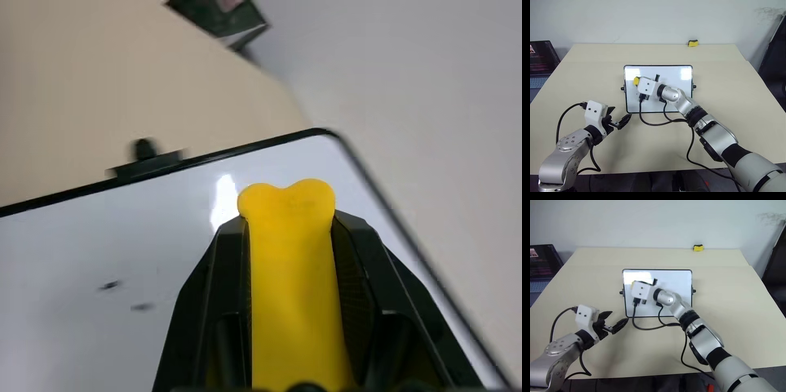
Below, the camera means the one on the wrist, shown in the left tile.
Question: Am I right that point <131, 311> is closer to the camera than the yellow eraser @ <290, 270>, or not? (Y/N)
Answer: N

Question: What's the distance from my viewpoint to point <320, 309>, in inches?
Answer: 3.2 in

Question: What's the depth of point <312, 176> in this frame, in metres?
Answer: 0.146 m

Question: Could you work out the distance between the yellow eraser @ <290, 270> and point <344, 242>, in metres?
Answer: 0.016 m

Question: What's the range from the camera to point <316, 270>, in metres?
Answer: 0.086 m

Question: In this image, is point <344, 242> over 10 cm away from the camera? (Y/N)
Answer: N

